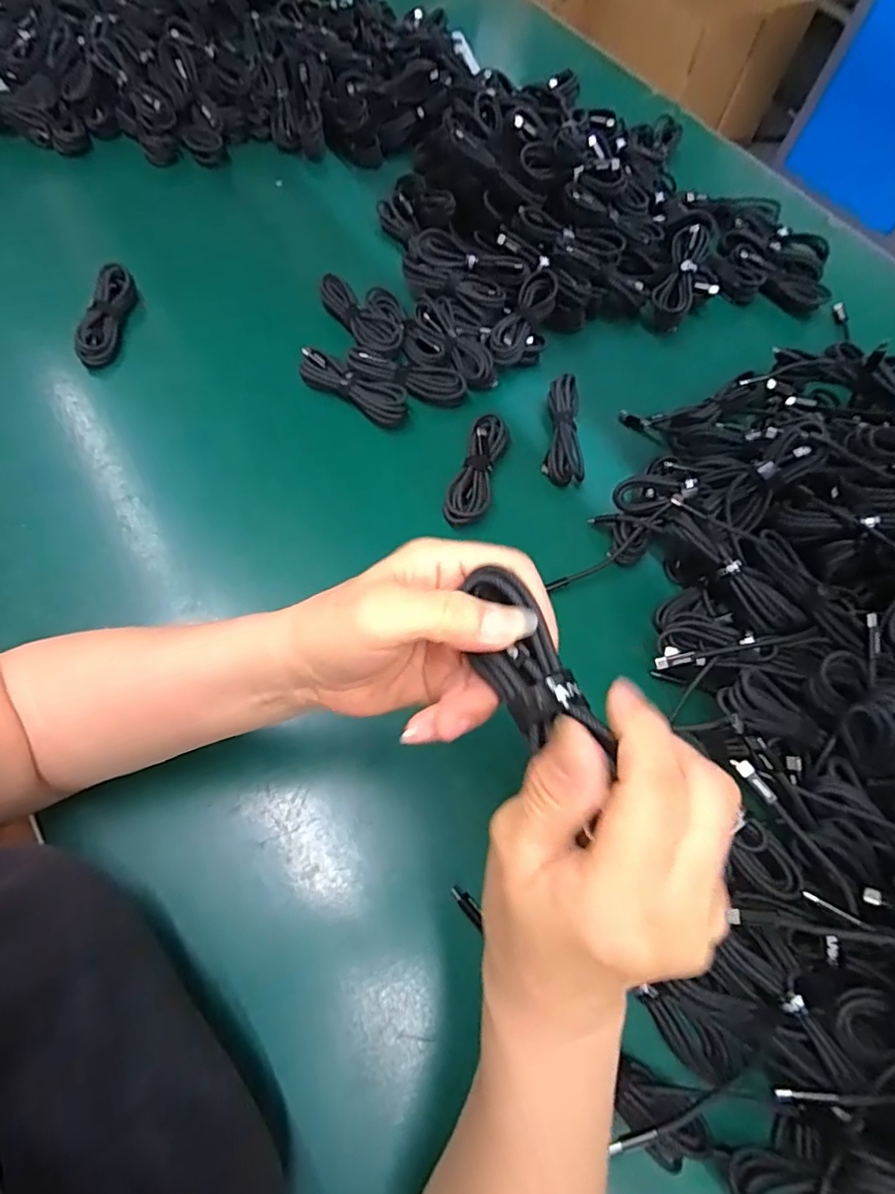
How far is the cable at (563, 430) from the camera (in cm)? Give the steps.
Edges: (564, 374), (563, 487)
True size: about 10.0 cm
Apparent size = sqrt((564 - 563)^2 + (487 - 374)^2) = 113 px
Focal length: about 580 px
Depth = focal length * true size / apparent size = 580 * 10.0 / 113 = 51.3 cm
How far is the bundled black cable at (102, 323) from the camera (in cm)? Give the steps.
Edges: (126, 269), (86, 368)
True size: about 9.8 cm
Apparent size = sqrt((126 - 86)^2 + (368 - 269)^2) = 107 px
Depth = focal length * true size / apparent size = 580 * 9.8 / 107 = 53.1 cm
